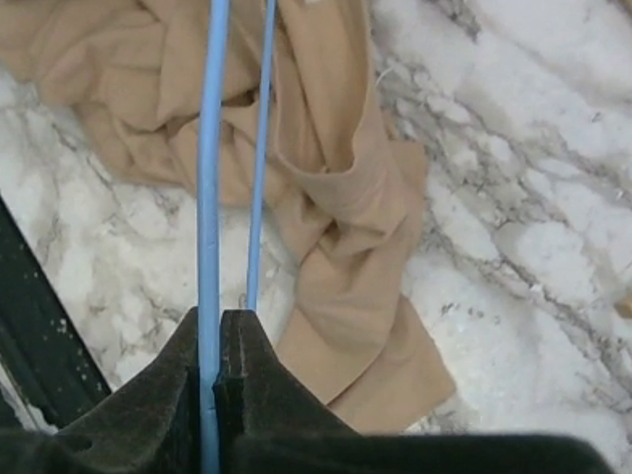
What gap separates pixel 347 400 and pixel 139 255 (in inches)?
7.54

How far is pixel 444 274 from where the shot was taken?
18.89 inches

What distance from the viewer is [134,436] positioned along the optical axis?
0.074m

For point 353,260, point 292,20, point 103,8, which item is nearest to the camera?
point 292,20

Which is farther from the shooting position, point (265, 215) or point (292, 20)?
point (265, 215)

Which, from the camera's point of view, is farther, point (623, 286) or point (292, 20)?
point (623, 286)

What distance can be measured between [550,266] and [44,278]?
0.385 meters

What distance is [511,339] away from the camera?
0.476 m

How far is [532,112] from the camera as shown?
0.489 meters

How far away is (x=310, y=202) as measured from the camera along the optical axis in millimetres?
430

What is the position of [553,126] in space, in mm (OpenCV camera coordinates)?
(174, -82, 488)

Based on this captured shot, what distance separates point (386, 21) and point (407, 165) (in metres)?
0.117

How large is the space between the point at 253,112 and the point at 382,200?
112 millimetres

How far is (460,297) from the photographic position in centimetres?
47.8

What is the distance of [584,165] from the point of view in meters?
0.485

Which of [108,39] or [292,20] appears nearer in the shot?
[292,20]

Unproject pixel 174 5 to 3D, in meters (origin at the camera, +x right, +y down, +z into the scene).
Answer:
(-0.101, -0.166, 0.447)

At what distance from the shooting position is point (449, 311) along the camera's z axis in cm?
47.8

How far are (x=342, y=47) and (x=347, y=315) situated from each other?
171mm

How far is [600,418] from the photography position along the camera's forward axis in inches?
18.54

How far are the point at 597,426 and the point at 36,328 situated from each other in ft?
1.391

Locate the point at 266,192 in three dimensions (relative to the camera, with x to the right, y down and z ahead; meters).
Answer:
(-0.034, -0.030, 0.434)

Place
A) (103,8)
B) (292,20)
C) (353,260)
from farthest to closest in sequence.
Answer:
(103,8), (353,260), (292,20)
